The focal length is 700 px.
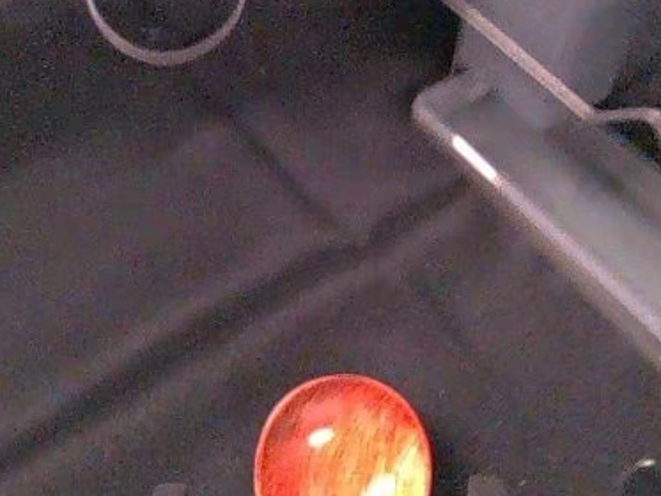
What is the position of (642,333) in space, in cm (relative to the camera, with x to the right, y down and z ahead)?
(12.8, 3.6, 29.7)

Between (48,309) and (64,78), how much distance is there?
6.05 inches

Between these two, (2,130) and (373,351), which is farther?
(2,130)

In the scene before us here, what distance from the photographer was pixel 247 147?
37.1 cm

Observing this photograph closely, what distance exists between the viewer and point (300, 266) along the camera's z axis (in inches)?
13.09

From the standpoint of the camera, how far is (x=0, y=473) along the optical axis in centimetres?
28.5

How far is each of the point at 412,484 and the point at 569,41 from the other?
176mm

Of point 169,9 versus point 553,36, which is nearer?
point 553,36

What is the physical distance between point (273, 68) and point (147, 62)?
3.02 inches

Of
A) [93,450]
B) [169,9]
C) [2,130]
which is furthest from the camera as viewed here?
[169,9]

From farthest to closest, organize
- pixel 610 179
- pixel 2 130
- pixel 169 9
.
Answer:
pixel 169 9
pixel 2 130
pixel 610 179

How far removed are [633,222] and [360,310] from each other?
0.13 m

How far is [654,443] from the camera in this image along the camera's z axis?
28.1cm

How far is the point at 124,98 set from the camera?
15.58 inches

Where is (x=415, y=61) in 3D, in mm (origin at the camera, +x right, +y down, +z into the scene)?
(48, -106, 399)

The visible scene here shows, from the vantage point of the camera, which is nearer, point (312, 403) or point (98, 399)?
point (312, 403)

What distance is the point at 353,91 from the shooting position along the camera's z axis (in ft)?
1.27

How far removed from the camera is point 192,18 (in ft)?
1.40

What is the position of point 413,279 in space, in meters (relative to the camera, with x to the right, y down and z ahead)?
(0.038, 0.014, 0.324)

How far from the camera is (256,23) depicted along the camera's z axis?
42.2cm

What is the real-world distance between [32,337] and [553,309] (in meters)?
0.24

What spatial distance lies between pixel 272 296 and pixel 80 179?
0.13 metres

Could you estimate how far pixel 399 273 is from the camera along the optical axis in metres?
0.33
